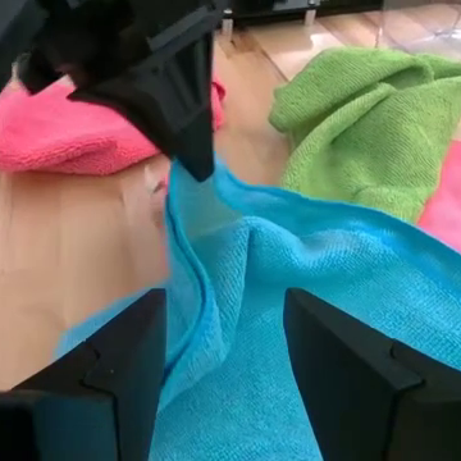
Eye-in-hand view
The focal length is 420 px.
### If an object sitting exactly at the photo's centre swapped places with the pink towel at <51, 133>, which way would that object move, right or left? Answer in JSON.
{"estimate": "left"}

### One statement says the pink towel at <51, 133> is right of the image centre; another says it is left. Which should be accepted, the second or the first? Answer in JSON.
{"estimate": "the second"}

